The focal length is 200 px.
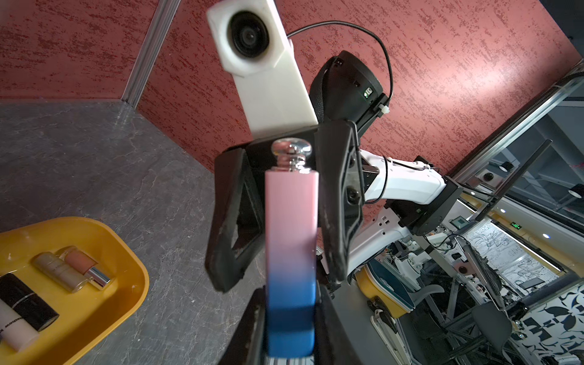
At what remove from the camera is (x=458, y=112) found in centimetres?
64.4

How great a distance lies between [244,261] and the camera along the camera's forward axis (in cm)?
10.4

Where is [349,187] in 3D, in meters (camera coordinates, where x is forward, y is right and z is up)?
(0.137, 0.040, -0.004)

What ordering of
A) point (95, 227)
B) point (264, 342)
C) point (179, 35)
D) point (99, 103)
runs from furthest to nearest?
point (179, 35) > point (99, 103) > point (95, 227) > point (264, 342)

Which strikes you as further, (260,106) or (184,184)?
(184,184)

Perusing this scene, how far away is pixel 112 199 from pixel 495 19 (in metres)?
1.041

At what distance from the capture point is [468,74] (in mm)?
607

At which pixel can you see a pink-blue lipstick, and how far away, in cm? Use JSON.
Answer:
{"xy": [291, 237], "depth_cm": 7.6}

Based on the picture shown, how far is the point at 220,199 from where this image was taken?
108mm

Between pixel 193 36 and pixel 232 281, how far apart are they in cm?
78.7

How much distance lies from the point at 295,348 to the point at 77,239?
1.308 feet

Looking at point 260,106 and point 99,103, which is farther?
point 99,103

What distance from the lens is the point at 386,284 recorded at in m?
0.855

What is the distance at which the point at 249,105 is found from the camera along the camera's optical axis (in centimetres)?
13.5

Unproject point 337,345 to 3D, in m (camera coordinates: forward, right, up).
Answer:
(0.061, 0.014, -0.046)

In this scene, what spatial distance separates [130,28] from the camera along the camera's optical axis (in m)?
0.580

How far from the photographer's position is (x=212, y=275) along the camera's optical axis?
8.3 cm

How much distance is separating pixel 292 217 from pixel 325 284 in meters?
0.443
